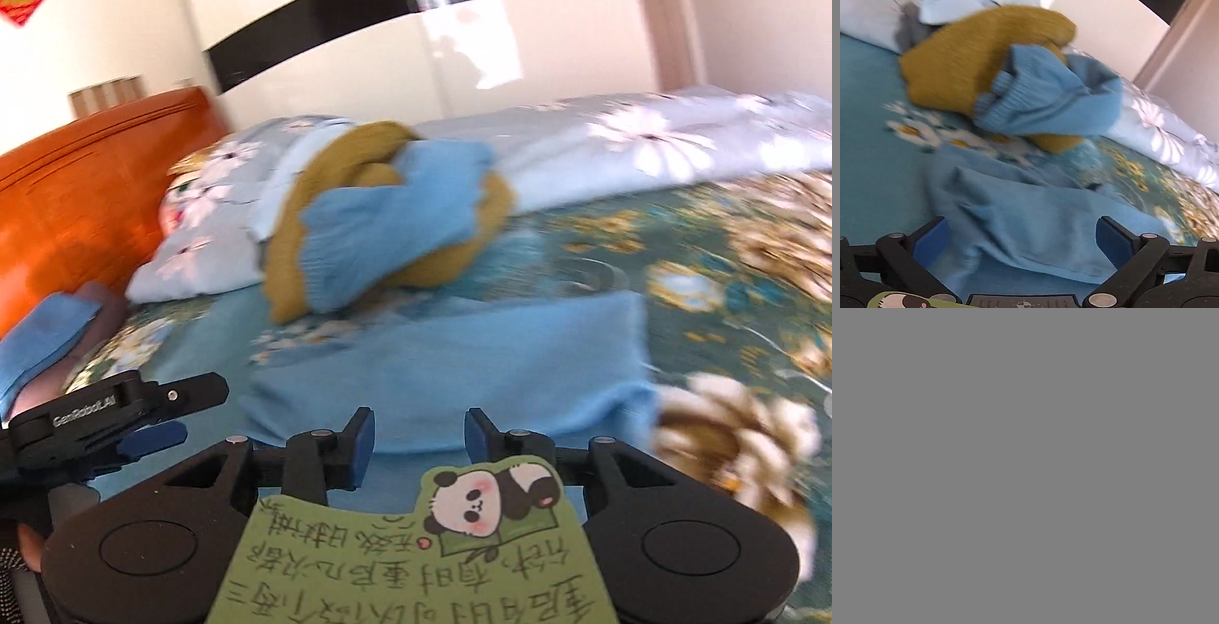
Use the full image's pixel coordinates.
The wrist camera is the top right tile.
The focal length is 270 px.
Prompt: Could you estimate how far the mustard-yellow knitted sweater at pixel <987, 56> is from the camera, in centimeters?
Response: 36.5 centimeters.

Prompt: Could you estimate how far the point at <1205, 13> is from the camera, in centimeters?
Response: 258.8 centimeters.

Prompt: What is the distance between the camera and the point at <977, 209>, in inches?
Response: 8.8 inches.

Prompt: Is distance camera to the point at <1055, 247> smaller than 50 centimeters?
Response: Yes.

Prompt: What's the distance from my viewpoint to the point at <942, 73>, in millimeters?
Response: 354 millimeters.

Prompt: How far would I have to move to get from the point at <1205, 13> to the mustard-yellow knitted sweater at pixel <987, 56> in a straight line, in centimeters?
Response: 363.5 centimeters.

